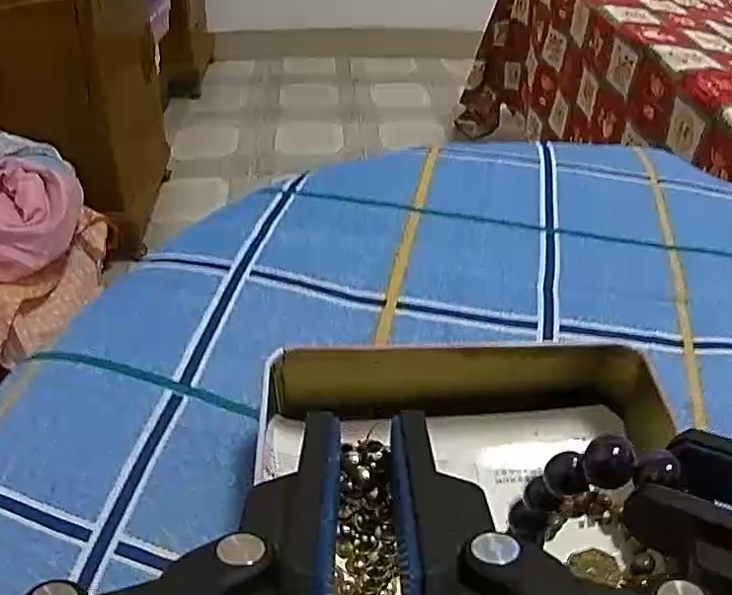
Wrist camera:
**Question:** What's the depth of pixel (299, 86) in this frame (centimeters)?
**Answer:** Around 193.9 cm.

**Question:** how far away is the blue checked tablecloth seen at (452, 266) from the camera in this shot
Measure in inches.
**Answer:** Its depth is about 12.6 in.

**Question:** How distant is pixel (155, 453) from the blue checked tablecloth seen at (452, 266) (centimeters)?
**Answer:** I get 17.9 cm.

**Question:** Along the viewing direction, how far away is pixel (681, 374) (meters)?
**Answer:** Somewhere near 0.270 m.

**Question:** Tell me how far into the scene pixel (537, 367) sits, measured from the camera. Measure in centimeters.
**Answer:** I'd say 23.6 cm.

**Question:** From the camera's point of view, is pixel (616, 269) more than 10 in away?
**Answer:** Yes

